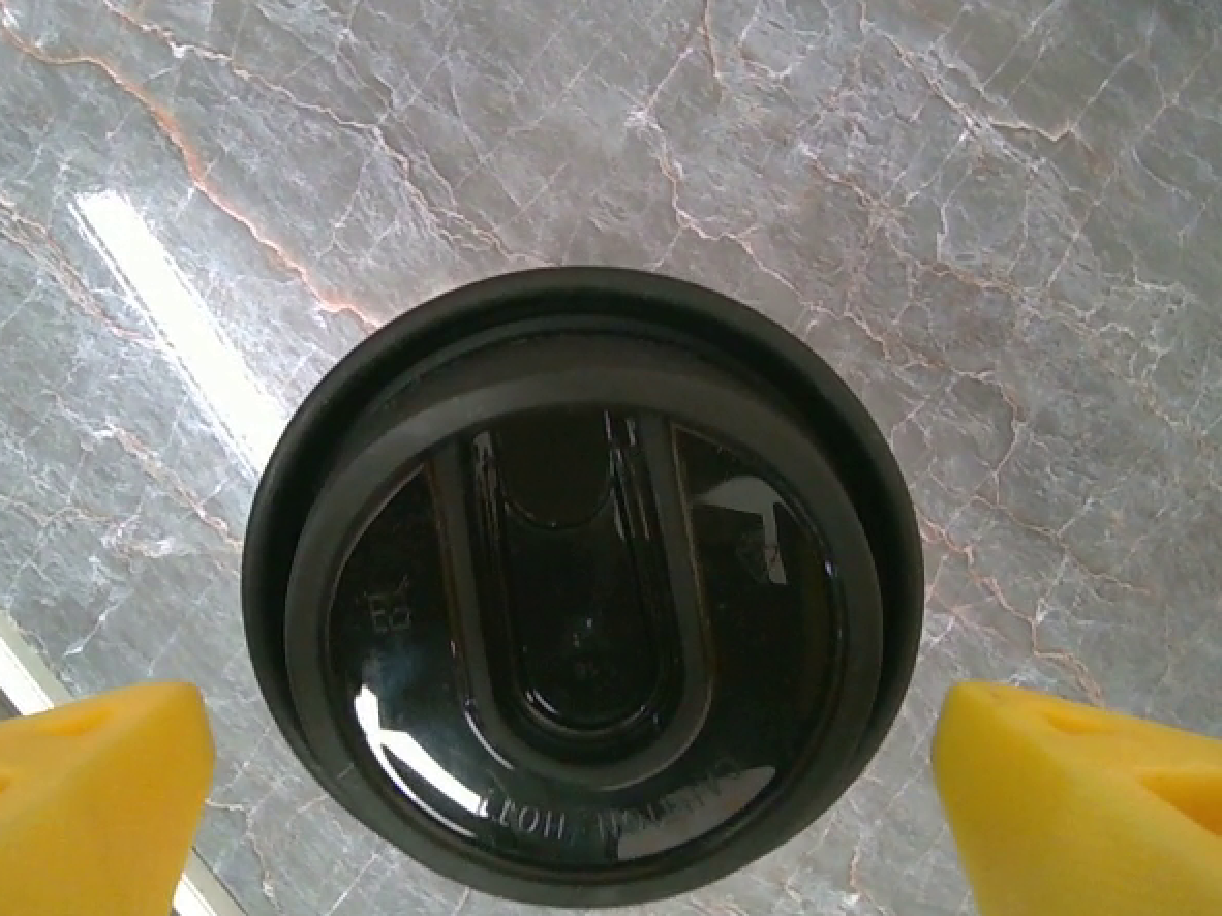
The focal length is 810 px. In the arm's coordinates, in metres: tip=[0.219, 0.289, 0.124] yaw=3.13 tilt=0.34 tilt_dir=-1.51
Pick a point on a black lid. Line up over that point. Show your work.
Black lid: pixel (534, 588)
Where the gripper would land: (582, 508)
Gap right in the image ≈ -0.004 m
Gap up in the image ≈ 0.013 m (as if seen from straight overhead; perspective puts the point's pixel below the landing spot)
Image right, in the arm's axes = (cos(yaw), sin(yaw)) = (cos(3.13), sin(3.13)) = (-1.000, 0.012)
Image up, in the arm's axes = (-sin(yaw), cos(yaw)) = (-0.012, -1.000)
Move = gap right * image right + gap up * image up = -0.004 * (-1.000, 0.012) + 0.013 * (-0.012, -1.000) = (0.004, -0.013) m
Goal = tip + move = (0.219, 0.289) + (0.004, -0.013) = (0.223, 0.276) m
Distance to move = sqrt(0.004^2 + (-0.013)^2) = 0.014 m
Already lined up (within 0.02 m)? 0.014 < 0.02, so yes
